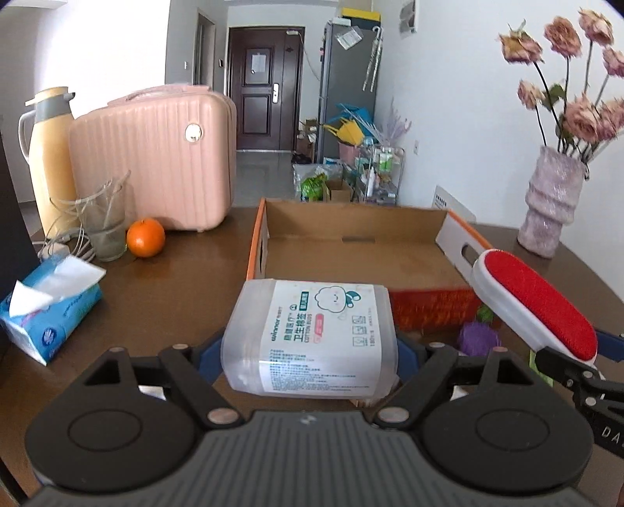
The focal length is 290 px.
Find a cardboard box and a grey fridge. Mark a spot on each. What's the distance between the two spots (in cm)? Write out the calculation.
Cardboard box: pixel (343, 192), depth ≈ 226.0 cm
Grey fridge: pixel (343, 74), depth ≈ 252.4 cm
Gap across the image ≈ 135.4 cm
Depth gap = 252.4 − 226.0 = 26.4 cm
Straight-line distance = √(gap across the image² + depth gap²) = √(135.4² + 26.4²) = 137.9 cm
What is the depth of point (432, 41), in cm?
133.3
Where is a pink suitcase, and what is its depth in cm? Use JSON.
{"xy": [172, 134], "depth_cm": 38.3}
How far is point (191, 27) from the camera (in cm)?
223.9
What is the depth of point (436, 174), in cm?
151.5
